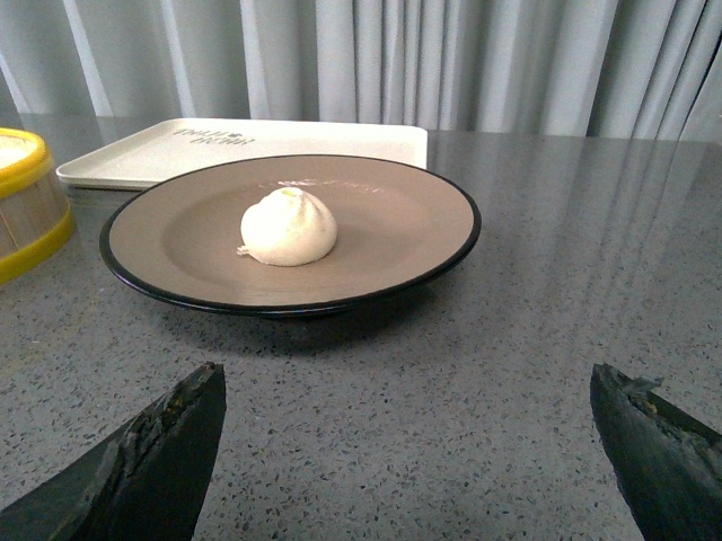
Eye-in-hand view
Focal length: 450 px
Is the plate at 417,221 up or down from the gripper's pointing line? It's down in the gripper's frame.
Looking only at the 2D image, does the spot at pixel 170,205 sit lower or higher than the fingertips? In the 2D image, the spot at pixel 170,205 appears higher than the fingertips.
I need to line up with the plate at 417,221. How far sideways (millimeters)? 29mm to the right or so.
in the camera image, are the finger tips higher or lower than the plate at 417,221 In the camera image, the finger tips appear lower than the plate at 417,221.
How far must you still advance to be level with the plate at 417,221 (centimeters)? Around 20.2cm to go.
